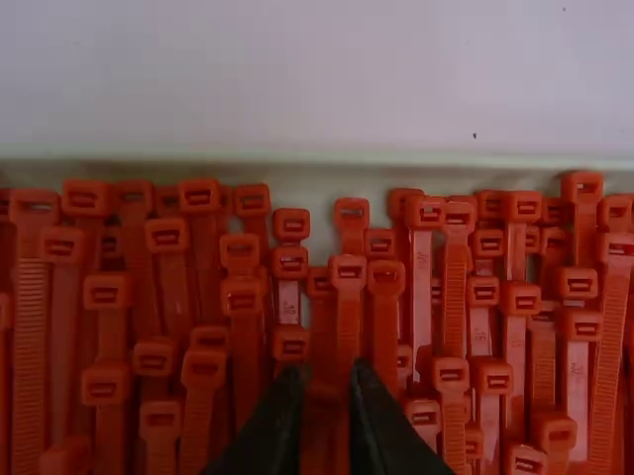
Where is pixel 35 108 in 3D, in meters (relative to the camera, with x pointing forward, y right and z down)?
(0.099, -0.075, -0.035)

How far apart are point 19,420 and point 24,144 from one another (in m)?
0.066

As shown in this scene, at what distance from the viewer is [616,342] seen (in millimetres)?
103

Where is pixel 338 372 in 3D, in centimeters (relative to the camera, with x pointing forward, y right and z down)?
(9.6, 0.3, 3.3)

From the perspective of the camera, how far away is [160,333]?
0.300ft

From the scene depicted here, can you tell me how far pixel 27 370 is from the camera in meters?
0.085

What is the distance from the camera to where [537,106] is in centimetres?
12.3

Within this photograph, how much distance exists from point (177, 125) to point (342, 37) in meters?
0.055

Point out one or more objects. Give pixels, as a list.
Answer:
- single cable tie (347, 296)

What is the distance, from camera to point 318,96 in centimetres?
11.2

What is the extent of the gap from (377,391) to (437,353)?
0.094 feet

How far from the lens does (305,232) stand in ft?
0.328

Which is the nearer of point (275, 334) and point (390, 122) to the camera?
point (275, 334)

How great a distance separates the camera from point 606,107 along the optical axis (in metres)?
0.127

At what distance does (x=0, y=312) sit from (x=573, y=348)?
0.139 m

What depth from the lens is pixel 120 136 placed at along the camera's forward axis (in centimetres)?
10.2

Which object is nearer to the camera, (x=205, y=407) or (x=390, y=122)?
(x=205, y=407)
